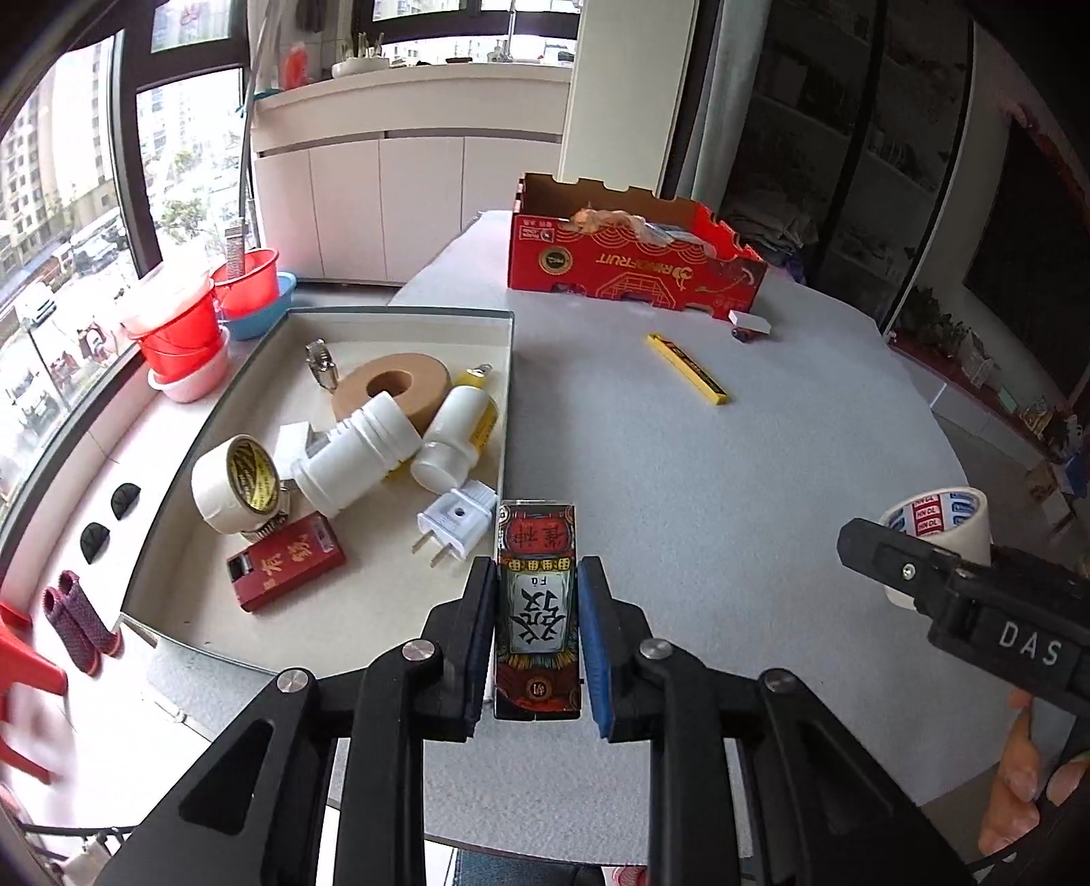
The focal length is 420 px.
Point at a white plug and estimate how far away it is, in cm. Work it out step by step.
Location: (454, 522)
Endpoints: (432, 504), (478, 540)
Span in the image = √((478 − 432)² + (540 − 504)²) = 58 px
True span ≈ 3.2 cm
Depth = focal length × true span / span in the image = 420 × 3.2 / 58 = 23.2 cm
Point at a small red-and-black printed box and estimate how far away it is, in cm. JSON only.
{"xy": [539, 607], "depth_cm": 11.2}
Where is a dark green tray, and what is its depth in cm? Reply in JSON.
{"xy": [396, 317], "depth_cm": 32.5}
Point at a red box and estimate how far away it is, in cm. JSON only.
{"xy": [287, 570], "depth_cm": 18.9}
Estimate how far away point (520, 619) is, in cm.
11.0
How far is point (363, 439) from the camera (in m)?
0.204
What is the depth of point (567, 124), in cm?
78.3
